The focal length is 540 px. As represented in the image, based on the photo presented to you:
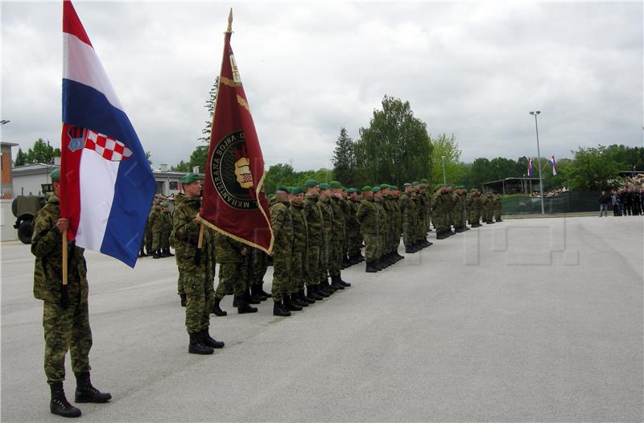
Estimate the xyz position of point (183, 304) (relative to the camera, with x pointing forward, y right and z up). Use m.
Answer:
(9.06, -2.32, -1.55)

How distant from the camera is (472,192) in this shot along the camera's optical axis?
95.3 ft

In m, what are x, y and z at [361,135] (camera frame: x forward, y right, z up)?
(71.94, 5.28, 10.09)

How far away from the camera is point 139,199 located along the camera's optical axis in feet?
16.0

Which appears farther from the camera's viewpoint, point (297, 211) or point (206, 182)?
point (297, 211)

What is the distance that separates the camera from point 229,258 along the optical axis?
8.50 metres

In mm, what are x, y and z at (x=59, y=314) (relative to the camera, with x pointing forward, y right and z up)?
(4527, -2194, -863)

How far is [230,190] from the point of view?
6484mm

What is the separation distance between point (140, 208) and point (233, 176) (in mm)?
1800

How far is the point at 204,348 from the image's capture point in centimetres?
605

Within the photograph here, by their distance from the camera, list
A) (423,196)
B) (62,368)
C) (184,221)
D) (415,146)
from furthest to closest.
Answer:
(415,146), (423,196), (184,221), (62,368)

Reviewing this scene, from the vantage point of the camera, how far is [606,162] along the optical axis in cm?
5697

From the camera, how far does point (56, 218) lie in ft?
15.2

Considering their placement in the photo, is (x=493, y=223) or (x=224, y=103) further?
(x=493, y=223)

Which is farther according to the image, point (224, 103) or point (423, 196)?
point (423, 196)

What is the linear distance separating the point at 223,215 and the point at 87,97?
2.06 meters

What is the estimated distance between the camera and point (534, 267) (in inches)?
477

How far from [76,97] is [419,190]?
1549 cm

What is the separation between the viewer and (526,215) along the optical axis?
4725 cm

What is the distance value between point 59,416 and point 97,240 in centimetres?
145

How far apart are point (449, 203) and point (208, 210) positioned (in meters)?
18.1

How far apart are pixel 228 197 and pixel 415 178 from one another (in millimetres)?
64852

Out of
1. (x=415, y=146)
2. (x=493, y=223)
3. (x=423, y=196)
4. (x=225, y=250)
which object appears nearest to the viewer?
(x=225, y=250)
